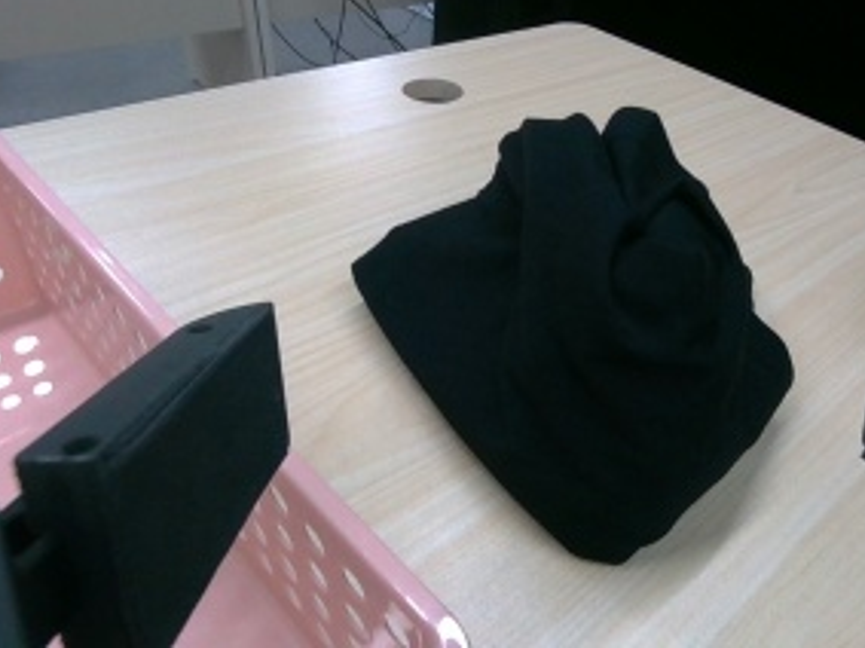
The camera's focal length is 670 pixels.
the black cloth breadth: 5.0 in.
